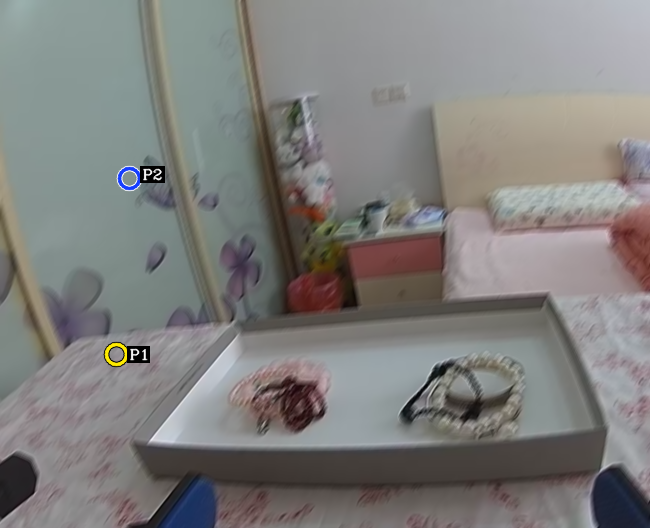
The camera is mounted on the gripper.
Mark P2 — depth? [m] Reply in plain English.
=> It's about 1.42 m away.
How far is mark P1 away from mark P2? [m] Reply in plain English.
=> Roughly 0.99 m in a straight line.
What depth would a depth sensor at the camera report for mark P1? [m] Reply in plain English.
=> The depth is 0.59 m.
